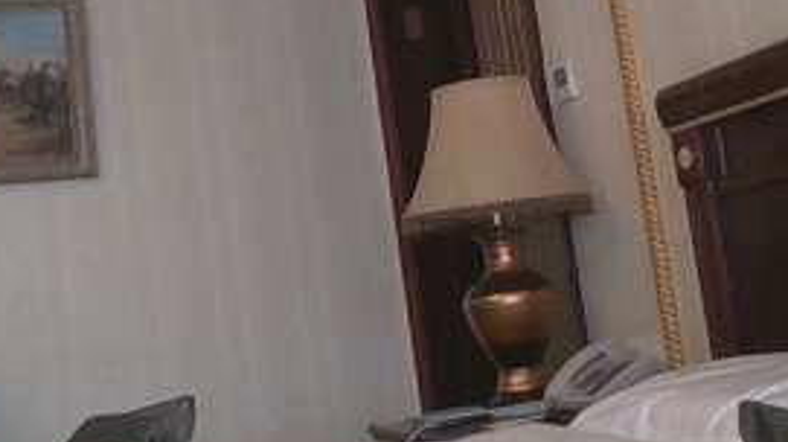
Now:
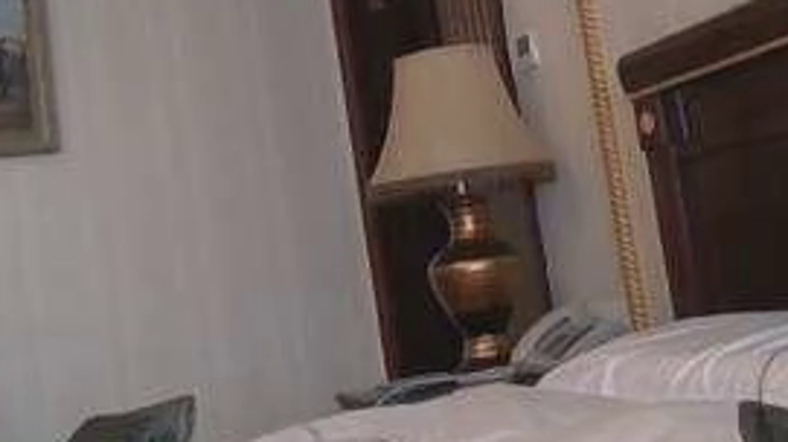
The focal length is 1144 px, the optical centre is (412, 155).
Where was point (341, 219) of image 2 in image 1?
[377, 249]
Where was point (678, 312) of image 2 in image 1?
[716, 351]
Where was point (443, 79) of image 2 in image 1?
[480, 110]
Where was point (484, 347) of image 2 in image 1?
[518, 380]
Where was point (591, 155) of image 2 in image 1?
[629, 189]
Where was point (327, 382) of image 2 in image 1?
[359, 413]
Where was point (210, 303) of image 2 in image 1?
[245, 330]
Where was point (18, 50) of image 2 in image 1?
[59, 76]
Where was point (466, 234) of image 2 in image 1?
[502, 266]
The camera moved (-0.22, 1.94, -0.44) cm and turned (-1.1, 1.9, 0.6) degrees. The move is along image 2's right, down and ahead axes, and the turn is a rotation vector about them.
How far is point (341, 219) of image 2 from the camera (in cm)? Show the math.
Match in image 1: (377, 249)
Lens distortion: small
Without the rotation = (377, 249) rotated by (1.1, -1.9, -0.6) degrees = (340, 228)
Shift in y = 228 - 219 = 9 px, too small to triangulate
Estimated depth ≈ 385.0 cm
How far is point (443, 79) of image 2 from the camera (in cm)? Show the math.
Match in image 1: (480, 110)
Lens distortion: small
Without the rotation = (480, 110) rotated by (1.1, -1.9, -0.6) degrees = (441, 88)
Shift in y = 88 - 79 = 9 px, too small to triangulate
Estimated depth ≈ 252.1 cm
